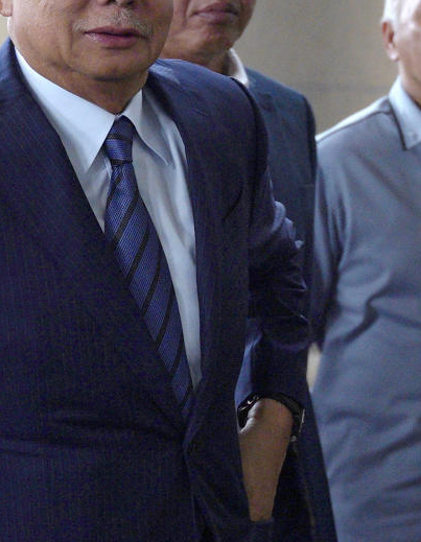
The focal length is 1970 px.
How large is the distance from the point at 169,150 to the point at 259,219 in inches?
12.8

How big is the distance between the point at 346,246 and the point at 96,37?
4.41 feet

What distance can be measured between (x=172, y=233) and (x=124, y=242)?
0.31 ft

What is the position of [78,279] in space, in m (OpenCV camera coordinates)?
(-0.13, 0.01, 1.93)

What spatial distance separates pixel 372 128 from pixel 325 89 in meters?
5.19

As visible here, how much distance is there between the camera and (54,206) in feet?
6.42

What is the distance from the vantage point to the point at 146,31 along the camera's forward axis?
2041 mm

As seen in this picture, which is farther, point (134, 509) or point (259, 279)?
point (259, 279)

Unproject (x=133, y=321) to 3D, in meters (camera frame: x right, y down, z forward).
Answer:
(-0.08, 0.05, 1.94)

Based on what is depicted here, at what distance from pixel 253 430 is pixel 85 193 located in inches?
23.8

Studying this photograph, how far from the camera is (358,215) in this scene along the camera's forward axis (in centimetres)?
329

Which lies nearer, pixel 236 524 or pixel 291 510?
pixel 236 524

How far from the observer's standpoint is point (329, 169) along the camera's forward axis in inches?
131

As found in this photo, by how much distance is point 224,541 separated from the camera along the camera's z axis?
2.05 meters

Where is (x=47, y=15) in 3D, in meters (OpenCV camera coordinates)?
(-0.17, -0.26, 2.04)

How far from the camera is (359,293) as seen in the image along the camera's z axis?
3.29 meters

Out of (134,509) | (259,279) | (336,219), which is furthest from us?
(336,219)

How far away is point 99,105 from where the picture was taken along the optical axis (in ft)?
6.80

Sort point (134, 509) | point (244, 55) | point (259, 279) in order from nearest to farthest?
point (134, 509) → point (259, 279) → point (244, 55)

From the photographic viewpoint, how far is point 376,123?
11.0 ft

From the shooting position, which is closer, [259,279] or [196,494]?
[196,494]

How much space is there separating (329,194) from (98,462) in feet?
4.78

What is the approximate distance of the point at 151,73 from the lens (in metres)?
2.26
